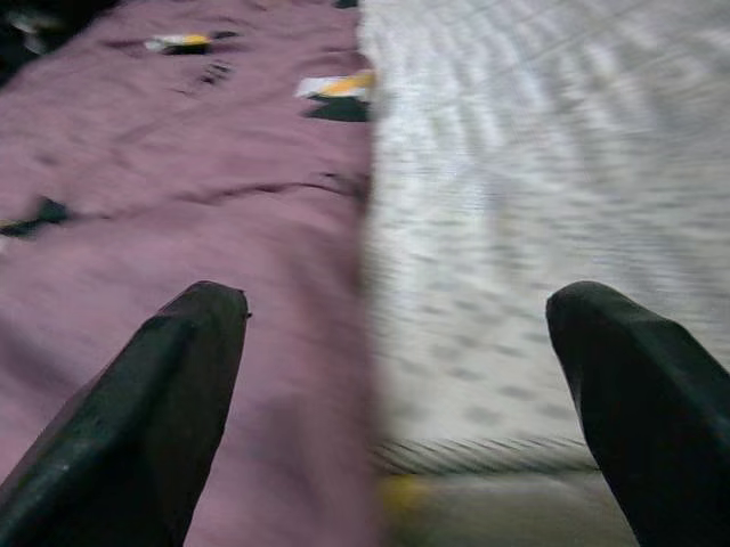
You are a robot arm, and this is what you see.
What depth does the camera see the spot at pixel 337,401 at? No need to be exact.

approx. 0.13m

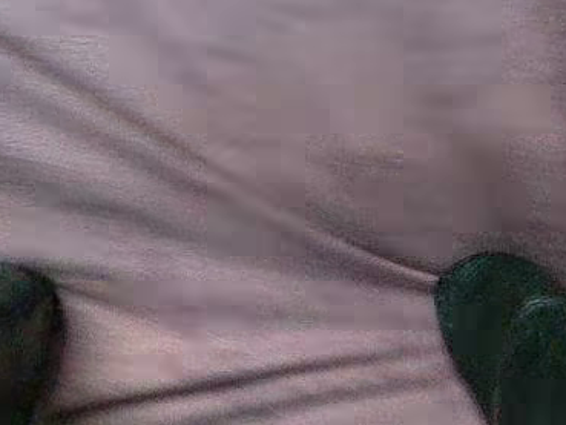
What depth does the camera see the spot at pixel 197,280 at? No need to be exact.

approx. 0.10m

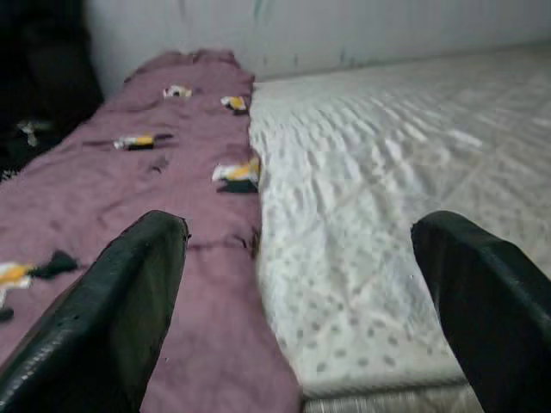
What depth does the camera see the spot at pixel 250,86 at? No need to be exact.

approx. 1.19m

